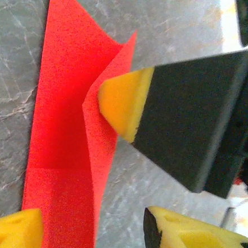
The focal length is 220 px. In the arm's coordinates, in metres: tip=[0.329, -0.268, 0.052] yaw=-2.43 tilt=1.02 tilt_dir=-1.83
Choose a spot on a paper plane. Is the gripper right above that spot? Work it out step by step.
Paper plane: at (63, 154)
Where the gripper would land: (41, 206)
Gap right in the picture ≈ 0.015 m
Gap up in the picture ≈ 0.027 m
Picture right, in the arm's axes = (cos(yaw), sin(yaw)) = (cos(-2.43), sin(-2.43)) = (-0.757, -0.653)
Picture up, in the arm's axes = (-sin(yaw), cos(yaw)) = (0.653, -0.757)
Move = gap right * picture right + gap up * picture up = 0.015 * (-0.757, -0.653) + 0.027 * (0.653, -0.757) = (0.006, -0.030) m
Goal = tip + move = (0.329, -0.268) + (0.006, -0.030) = (0.335, -0.298) m
Distance to move = sqrt(0.006^2 + (-0.030)^2) = 0.031 m
Lined up (within 0.02 m)? 0.031 >= 0.02, so no
